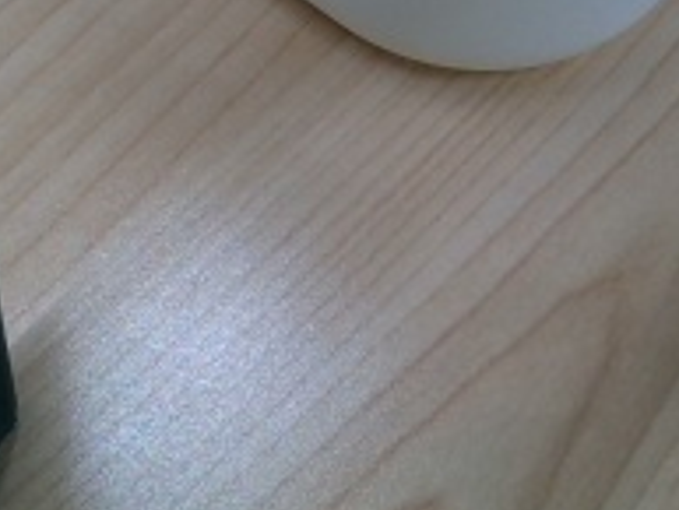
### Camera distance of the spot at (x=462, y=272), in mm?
140 mm

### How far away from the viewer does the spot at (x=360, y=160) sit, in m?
0.15 m

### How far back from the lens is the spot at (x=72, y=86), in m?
0.15 m

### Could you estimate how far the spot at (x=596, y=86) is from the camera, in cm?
16 cm

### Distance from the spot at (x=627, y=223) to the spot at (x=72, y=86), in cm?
11 cm

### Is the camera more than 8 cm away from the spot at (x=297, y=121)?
yes

